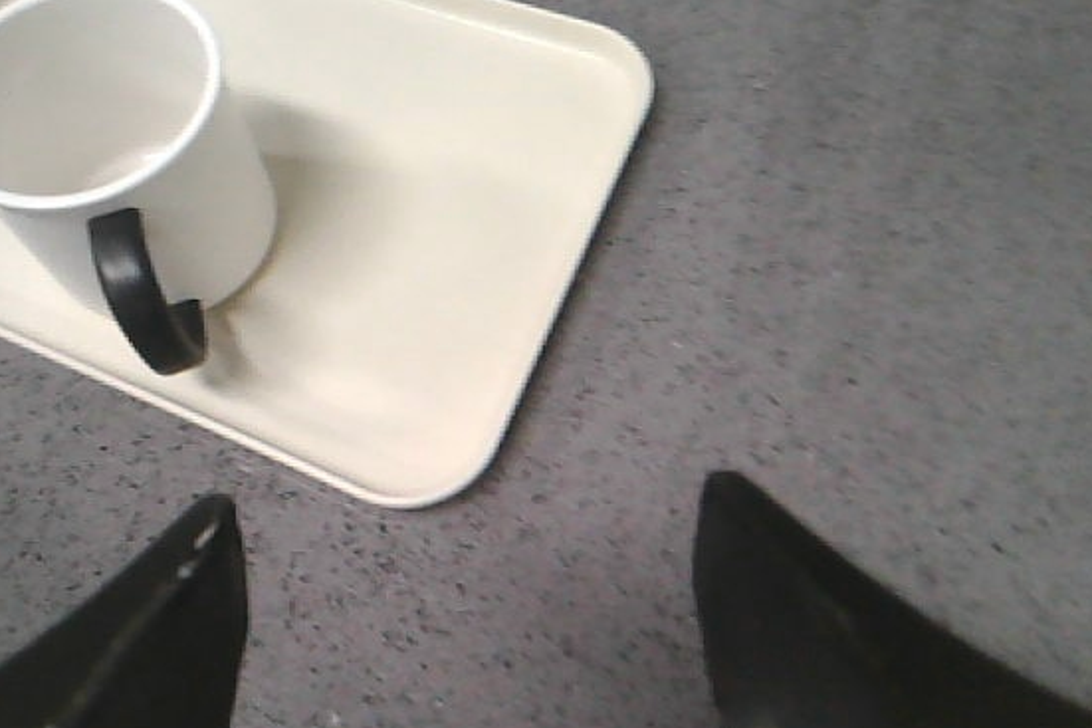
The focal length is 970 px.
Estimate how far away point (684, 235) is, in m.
0.371
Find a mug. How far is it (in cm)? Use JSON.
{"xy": [82, 114], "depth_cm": 37.4}
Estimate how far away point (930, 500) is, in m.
0.314
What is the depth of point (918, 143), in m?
0.384
